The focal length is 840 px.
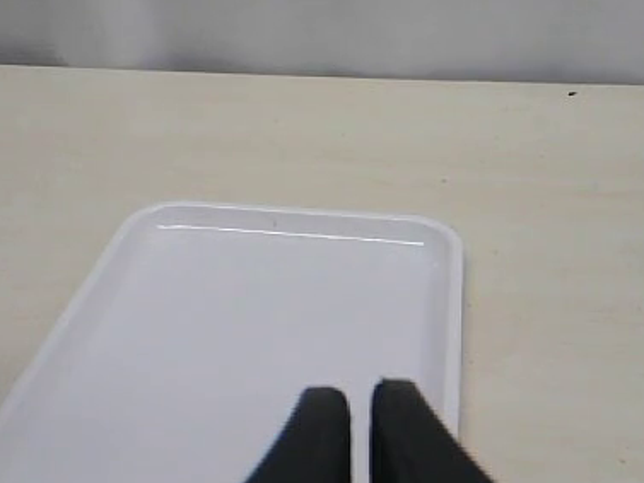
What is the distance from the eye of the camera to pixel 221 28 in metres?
0.727

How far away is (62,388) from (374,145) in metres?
0.301

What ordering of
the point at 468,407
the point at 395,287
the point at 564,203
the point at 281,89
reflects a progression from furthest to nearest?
the point at 281,89 → the point at 564,203 → the point at 395,287 → the point at 468,407

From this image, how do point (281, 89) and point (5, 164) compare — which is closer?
point (5, 164)

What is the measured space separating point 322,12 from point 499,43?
14.9cm

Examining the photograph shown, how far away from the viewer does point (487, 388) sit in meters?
0.399

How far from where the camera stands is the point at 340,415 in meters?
0.105

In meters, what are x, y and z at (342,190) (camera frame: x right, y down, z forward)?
(0.014, -0.034, 0.561)

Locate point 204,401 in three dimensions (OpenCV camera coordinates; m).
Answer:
(-0.055, 0.075, 0.393)

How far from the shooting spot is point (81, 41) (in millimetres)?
753

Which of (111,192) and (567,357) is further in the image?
(111,192)

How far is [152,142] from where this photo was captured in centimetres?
62.5

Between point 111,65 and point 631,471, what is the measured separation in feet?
1.892

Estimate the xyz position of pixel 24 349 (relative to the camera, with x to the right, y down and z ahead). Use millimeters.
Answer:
(-152, 55, 432)

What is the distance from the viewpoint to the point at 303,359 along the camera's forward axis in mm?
417

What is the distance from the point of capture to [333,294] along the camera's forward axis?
0.461m

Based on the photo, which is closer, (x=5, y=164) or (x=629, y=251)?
(x=629, y=251)

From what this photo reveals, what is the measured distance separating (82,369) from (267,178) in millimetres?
210

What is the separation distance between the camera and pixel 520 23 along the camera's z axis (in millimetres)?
684

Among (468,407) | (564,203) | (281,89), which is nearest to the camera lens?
(468,407)

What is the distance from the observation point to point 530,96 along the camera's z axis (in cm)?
68.0

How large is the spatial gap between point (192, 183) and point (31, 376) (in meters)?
0.208

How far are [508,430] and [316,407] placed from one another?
0.949 feet
